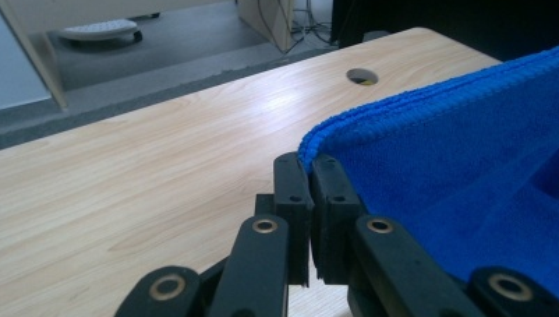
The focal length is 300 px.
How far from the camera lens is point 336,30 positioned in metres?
1.575

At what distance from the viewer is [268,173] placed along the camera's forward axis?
321mm

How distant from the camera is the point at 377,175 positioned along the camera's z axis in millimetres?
162

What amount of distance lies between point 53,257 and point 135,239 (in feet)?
0.212

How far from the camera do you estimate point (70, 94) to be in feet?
4.456

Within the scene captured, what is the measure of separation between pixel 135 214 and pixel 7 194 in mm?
130

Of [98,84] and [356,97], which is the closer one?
[356,97]

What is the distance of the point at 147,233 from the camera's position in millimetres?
264

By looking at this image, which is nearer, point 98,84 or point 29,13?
point 29,13

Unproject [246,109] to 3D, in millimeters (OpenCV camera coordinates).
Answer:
(-44, -64, 396)

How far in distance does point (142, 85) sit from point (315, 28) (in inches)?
44.20

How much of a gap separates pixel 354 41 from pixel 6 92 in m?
1.562

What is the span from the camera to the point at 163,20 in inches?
75.62

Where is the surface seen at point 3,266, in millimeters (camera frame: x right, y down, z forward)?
(-223, 87, 237)

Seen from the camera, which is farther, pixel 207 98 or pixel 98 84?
pixel 98 84

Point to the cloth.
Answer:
[466,161]

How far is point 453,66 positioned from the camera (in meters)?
0.505

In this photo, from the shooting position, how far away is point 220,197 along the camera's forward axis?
11.66 inches
